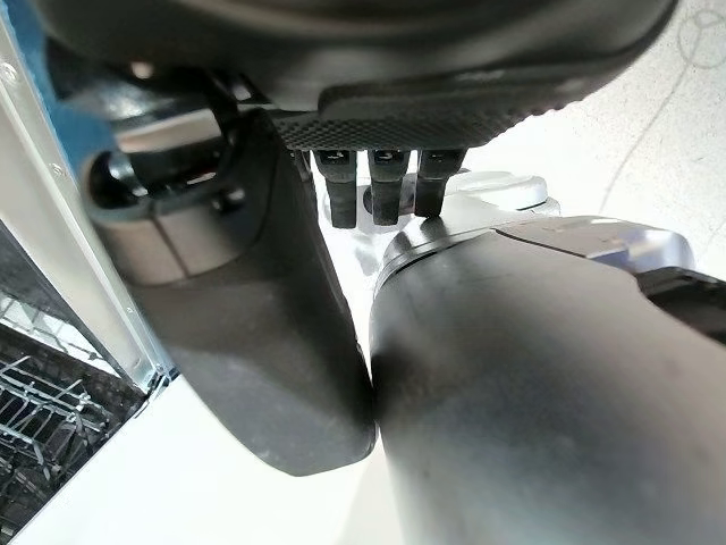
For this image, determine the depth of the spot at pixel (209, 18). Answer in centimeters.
4.1 cm
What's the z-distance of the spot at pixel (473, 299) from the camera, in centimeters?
7.5 cm
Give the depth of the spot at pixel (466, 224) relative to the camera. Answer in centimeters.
13.3 cm
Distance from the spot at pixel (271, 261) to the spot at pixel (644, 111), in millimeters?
775 mm
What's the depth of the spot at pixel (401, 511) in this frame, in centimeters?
6.5 cm
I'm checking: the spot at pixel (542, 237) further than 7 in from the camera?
no
